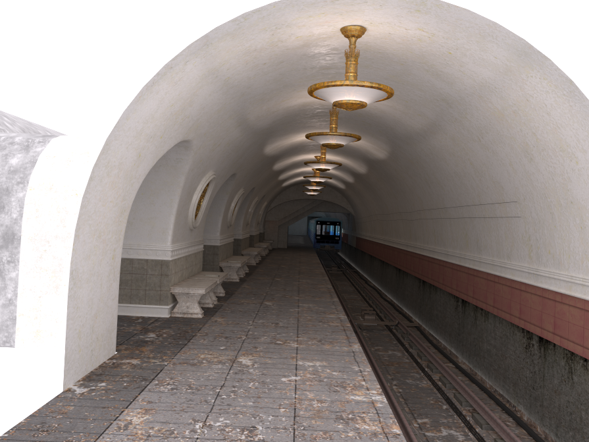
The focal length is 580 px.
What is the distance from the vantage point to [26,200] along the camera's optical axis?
24.2 feet

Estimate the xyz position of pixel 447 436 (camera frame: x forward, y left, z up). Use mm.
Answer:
(8139, -2121, -2976)

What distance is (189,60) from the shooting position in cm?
599

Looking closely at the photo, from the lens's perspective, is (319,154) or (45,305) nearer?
(45,305)

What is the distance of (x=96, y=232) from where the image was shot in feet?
20.5

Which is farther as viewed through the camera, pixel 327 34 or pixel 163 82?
pixel 327 34

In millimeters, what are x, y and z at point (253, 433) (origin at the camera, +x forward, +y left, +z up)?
(4782, 337, -1723)

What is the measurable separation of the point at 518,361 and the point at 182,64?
22.2ft

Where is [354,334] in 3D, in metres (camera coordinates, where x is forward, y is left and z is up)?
(9.17, -0.94, -1.78)

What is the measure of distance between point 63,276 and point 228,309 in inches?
169

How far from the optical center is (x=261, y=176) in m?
19.6

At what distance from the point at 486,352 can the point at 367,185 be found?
12.4 metres

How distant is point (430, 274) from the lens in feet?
49.2

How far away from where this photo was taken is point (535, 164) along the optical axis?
7.55m

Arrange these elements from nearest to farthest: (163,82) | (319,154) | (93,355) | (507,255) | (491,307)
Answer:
(163,82) → (93,355) → (507,255) → (491,307) → (319,154)

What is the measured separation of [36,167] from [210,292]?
5032 millimetres

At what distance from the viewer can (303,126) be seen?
1361 cm

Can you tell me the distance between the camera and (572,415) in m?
7.33

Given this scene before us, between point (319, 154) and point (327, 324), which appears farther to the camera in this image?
point (319, 154)

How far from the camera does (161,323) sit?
30.9ft

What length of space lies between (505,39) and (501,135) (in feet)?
7.80

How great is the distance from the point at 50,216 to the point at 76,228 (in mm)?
1915

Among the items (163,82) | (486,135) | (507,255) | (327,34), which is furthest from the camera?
(507,255)
